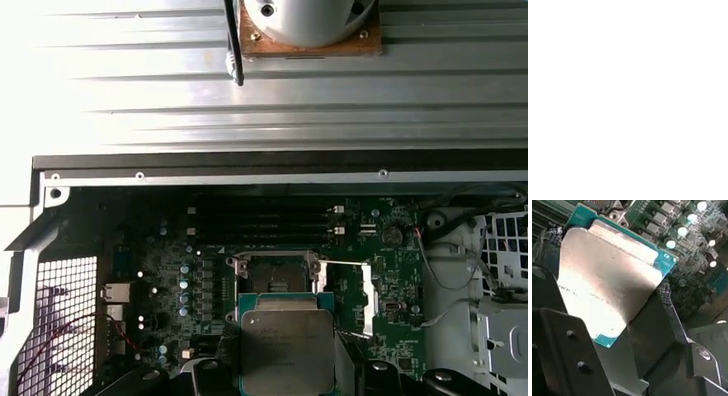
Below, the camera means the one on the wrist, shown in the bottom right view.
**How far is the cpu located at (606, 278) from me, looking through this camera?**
15.0 centimetres

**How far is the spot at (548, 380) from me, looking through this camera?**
7.7 centimetres

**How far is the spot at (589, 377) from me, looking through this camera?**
7.7 centimetres

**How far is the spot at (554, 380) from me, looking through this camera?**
7.4 centimetres

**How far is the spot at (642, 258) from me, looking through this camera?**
15.0 centimetres

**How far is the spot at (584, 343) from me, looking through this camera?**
8.6 centimetres

